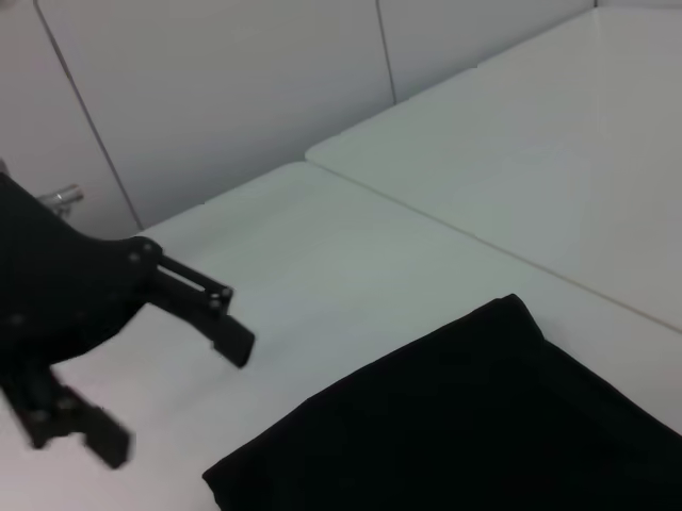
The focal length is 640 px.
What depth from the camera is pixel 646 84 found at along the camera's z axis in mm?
774

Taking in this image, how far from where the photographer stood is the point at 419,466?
0.39 m

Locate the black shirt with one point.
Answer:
[458,427]

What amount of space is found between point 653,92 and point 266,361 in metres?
0.56

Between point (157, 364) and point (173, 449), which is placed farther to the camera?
point (157, 364)

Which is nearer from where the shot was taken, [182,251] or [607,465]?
[607,465]

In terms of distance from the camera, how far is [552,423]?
0.40m

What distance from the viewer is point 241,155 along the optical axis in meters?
0.86

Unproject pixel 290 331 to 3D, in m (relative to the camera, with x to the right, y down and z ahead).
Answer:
(-0.047, 0.061, 0.533)

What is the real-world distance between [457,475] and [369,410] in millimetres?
74

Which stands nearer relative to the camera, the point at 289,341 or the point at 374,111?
the point at 289,341

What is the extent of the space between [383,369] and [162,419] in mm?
168

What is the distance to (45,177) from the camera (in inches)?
29.32

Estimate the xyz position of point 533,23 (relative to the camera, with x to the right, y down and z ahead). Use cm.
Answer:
(29.1, -36.6, 101.7)

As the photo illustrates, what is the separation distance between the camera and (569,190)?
617mm

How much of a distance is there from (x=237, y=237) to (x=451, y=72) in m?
0.47

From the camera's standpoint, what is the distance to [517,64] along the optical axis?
3.052 feet

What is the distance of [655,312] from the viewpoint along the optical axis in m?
0.46
